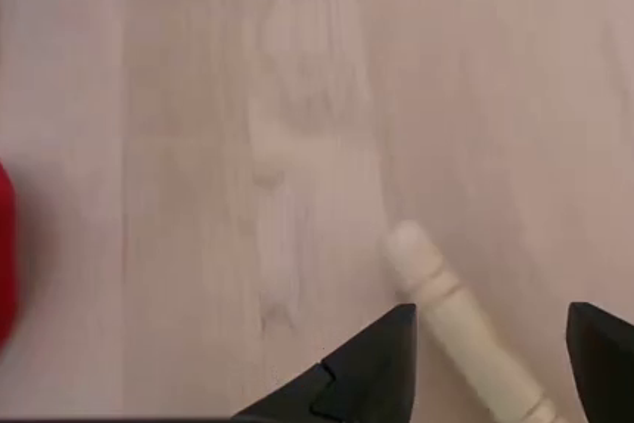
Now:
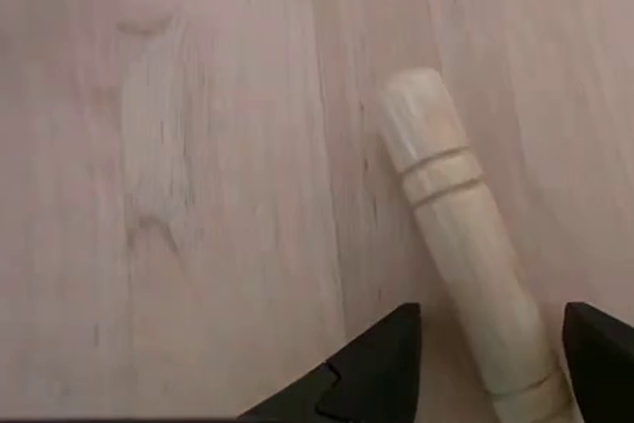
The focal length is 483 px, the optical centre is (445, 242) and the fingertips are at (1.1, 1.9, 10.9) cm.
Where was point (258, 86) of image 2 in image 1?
[344, 221]
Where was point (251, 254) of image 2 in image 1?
[341, 335]
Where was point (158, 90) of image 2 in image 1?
[279, 222]
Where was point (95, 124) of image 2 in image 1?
[240, 244]
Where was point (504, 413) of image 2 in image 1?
out of view
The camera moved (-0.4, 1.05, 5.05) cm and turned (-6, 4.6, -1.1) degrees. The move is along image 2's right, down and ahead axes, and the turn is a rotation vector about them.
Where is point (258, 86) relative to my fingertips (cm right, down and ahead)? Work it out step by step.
Same point in image 1: (344, 221)
Lens distortion: small
Without the rotation = (344, 221) rotated by (6, -4.6, 1.1) degrees = (302, 167)
Shift in y = 167 - 86 = 81 px
Pixels from centre = 167 - 242 = -75 px
Depth = (focal length * move down - pixels from centre * move ahead) / shift = (483 * 1.05 - (-75) * 5.05) / 81 = (507.15 - (-378.75)) / 81 = 885.9 / 81 = 10.9 cm
Right of the camera = (x - centre x) * depth / focal length = (258 - 445) * 10.9 / 483 = -4.2 cm
Down from the camera = (y - centre y) * depth / focal length = (86 - 242) * 10.9 / 483 = -3.5 cm
Offset = (right, down, depth) - fingertips = (-4.2, -3.5, 10.9) - (1.1, 1.9, 10.9) = (-5.3, -5.4, 0.0) cm
Between the fingers? no
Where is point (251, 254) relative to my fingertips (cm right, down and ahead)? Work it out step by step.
Same point in image 1: (341, 335)
Lens distortion: small
Without the rotation = (341, 335) rotated by (6, -4.6, 1.1) degrees = (300, 282)
Shift in x = 300 - 251 = 49 px
Pixels from centre = 300 - 445 = -145 px
Depth = (focal length * move right - pixels from centre * move ahead) / shift = (483 * (-0.4) - (-145) * 5.05) / 49 = (-193.2 - (-732.25)) / 49 = 539.05 / 49 = 11.0 cm
Right of the camera = (x - centre x) * depth / focal length = (251 - 445) * 11.0 / 483 = -4.4 cm
Down from the camera = (y - centre y) * depth / focal length = (254 - 242) * 11.0 / 483 = 0.3 cm
Offset = (right, down, depth) - fingertips = (-4.4, 0.3, 11.0) - (1.1, 1.9, 10.9) = (-5.5, -1.6, 0.1) cm
Between the fingers? no
